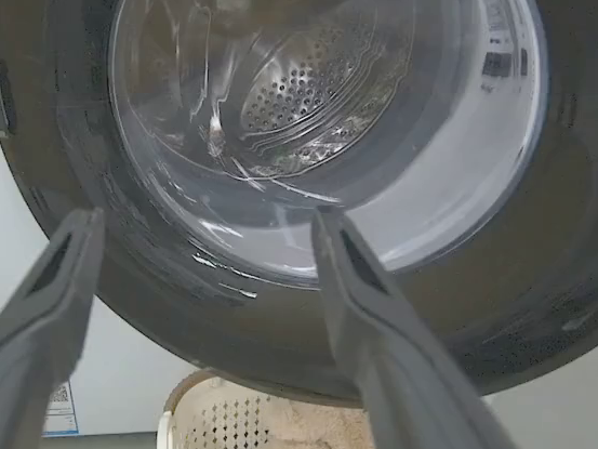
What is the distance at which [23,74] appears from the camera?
0.373 metres

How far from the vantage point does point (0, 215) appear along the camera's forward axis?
46.0cm

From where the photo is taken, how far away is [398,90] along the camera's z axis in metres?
0.516

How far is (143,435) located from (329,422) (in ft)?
0.877

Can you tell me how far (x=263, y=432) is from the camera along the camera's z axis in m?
0.605

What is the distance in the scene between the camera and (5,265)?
48.8 centimetres

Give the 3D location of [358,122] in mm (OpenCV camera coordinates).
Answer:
(57, -100, 528)

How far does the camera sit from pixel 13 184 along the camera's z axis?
1.463 ft

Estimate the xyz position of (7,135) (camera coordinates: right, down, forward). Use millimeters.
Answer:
(-231, -70, 388)

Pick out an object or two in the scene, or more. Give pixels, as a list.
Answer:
- perforated steel drum (309, 86)

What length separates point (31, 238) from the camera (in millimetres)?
478

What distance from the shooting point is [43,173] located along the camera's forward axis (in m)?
0.412
